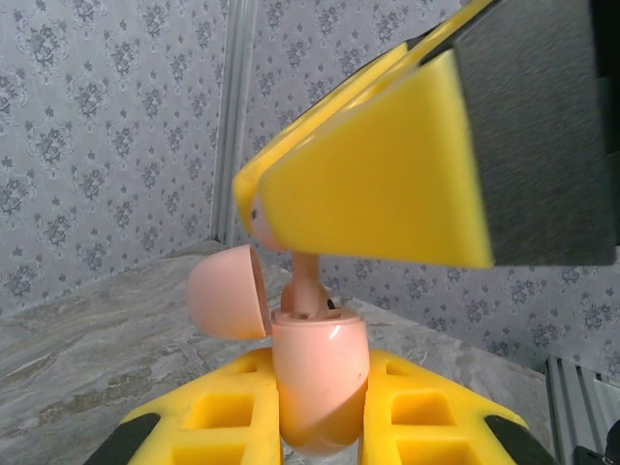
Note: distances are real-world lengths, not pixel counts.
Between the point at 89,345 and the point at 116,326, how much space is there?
47 mm

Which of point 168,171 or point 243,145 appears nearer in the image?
point 168,171

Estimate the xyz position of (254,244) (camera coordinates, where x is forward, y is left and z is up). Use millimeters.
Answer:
(910, 144, -27)

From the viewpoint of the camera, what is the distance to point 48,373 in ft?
1.473

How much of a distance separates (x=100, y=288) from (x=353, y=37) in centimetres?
62.3

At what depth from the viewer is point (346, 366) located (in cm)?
7.1

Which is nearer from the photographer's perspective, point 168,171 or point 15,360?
point 15,360

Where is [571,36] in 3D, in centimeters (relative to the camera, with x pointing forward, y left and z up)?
(6.1, -4.2, 3.2)

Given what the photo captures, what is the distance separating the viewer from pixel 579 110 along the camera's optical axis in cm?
6.4

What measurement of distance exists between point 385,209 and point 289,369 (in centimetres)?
3.5

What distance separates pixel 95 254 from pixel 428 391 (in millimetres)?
704

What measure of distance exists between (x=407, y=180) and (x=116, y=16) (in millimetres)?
667

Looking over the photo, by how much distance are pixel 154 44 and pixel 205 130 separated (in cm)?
20.0

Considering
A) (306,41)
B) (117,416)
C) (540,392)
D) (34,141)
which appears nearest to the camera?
(117,416)

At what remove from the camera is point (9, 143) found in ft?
1.598

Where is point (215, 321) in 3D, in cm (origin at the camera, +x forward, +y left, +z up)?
(7.8, 2.0, -1.8)

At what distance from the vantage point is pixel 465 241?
0.199 feet

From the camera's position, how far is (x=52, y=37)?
1.625 feet

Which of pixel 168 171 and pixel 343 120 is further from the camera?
pixel 168 171

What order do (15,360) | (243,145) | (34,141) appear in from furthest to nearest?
(243,145) → (34,141) → (15,360)

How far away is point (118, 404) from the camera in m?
0.425

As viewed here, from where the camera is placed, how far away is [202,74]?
74.6 centimetres

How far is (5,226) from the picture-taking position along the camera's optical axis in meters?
0.511
